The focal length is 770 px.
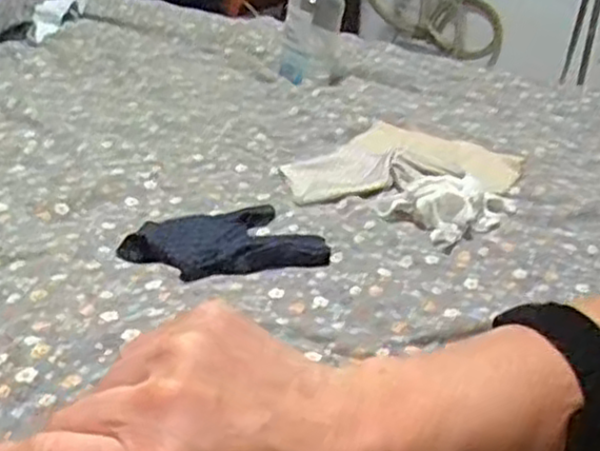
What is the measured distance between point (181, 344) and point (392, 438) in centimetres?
7.8

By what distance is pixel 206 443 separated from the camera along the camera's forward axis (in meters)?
0.230

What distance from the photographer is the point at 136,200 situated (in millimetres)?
755

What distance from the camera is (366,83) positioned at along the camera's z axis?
1.107 m

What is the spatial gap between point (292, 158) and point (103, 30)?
53.5cm

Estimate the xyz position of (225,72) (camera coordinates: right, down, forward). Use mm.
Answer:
(-105, -219, 1130)

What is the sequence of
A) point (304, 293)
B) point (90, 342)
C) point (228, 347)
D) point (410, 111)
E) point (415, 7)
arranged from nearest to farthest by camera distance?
point (228, 347) < point (90, 342) < point (304, 293) < point (410, 111) < point (415, 7)

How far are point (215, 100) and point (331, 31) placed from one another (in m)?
0.296

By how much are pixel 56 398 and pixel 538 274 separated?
1.322 ft

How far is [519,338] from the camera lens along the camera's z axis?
28.5 cm

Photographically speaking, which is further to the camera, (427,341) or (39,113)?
(39,113)

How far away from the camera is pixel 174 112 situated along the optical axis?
0.966 m

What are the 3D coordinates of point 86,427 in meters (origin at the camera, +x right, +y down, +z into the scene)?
(-0.065, 0.062, 0.241)

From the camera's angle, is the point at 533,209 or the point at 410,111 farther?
the point at 410,111

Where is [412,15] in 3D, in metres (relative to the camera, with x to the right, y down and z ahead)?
(0.407, -0.756, 2.793)

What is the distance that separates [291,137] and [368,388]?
0.655 m

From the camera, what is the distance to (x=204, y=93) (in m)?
1.032

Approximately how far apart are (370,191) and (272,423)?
0.525 m

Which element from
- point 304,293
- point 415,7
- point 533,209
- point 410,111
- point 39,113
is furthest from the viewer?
point 415,7

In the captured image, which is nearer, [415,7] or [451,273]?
[451,273]

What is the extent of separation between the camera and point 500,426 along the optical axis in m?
0.264

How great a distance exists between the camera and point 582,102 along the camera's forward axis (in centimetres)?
101.5

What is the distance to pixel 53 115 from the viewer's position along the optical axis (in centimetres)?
89.6
